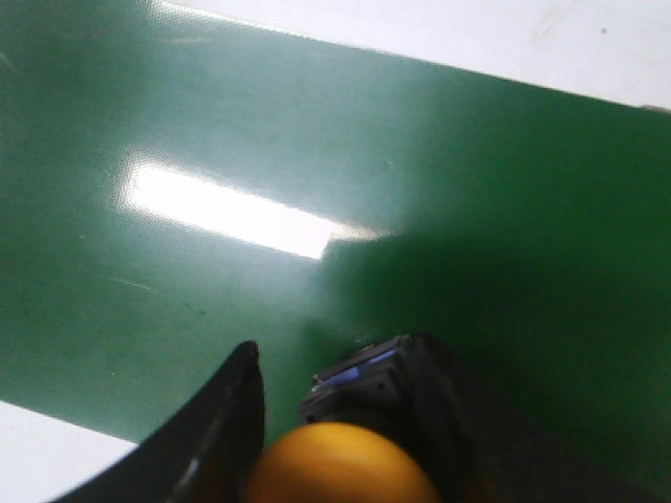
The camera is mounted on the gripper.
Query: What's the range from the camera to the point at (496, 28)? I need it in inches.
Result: 9 in
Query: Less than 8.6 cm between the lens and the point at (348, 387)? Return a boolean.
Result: false
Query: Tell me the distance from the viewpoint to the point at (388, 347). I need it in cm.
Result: 14 cm
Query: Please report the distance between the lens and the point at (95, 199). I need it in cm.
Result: 18 cm
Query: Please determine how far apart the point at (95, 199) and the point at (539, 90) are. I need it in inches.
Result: 6 in
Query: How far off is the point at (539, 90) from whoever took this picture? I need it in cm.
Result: 17 cm
